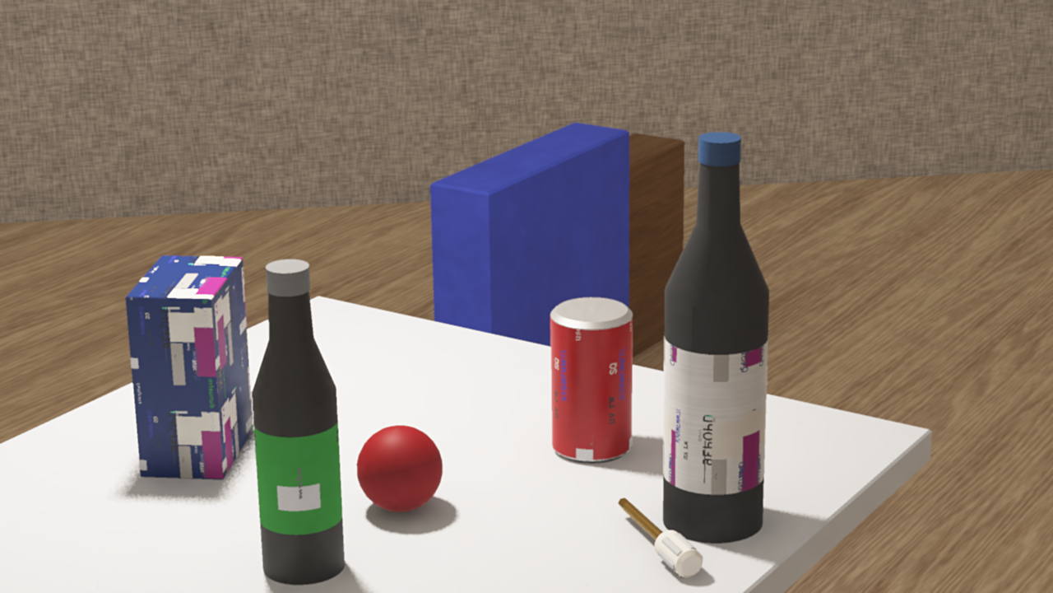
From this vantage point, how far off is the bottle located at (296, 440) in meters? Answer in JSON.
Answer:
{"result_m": 1.44}
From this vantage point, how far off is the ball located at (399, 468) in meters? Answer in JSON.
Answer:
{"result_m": 1.55}
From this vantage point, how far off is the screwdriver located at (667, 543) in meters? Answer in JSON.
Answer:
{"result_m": 1.48}
